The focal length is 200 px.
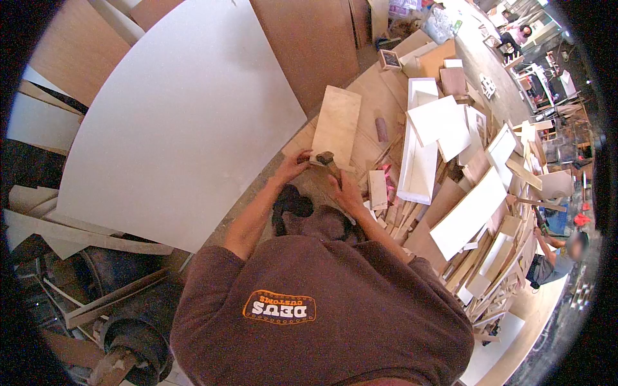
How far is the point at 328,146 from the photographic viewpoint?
0.711m

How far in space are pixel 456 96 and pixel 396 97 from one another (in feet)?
1.456

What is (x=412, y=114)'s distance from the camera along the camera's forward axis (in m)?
0.631

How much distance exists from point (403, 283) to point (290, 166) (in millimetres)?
450

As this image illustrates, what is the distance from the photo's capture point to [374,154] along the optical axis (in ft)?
2.437

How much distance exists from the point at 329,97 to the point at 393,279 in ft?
2.173

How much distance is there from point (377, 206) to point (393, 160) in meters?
0.205

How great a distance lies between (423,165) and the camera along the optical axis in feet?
2.137

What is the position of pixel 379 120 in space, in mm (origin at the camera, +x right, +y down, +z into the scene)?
(301, -268, 746)

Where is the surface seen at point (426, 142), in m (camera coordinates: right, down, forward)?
(0.451, -0.163, 0.637)

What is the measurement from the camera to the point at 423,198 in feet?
1.924

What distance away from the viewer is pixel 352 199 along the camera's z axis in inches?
21.43

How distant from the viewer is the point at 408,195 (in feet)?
2.010

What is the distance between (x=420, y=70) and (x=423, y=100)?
0.172 m

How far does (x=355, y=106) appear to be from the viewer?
723mm

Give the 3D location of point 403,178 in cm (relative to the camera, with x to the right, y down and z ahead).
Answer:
(33.7, -2.6, 63.5)

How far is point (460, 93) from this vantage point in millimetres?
774
